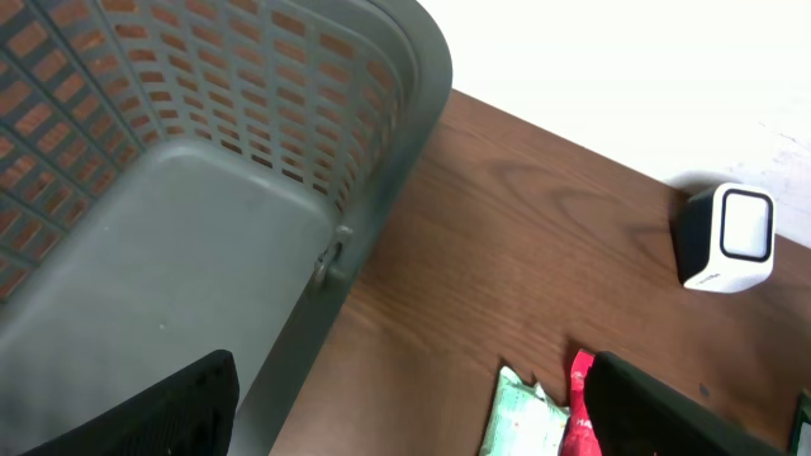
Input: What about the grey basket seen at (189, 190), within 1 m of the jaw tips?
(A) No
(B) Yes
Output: B
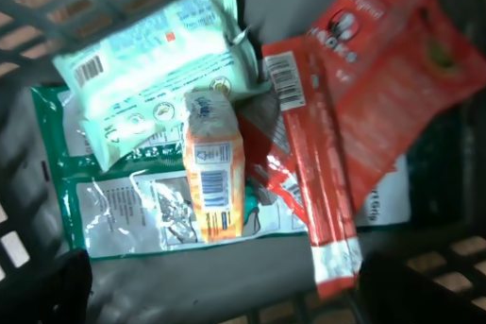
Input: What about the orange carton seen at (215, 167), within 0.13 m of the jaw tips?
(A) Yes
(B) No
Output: A
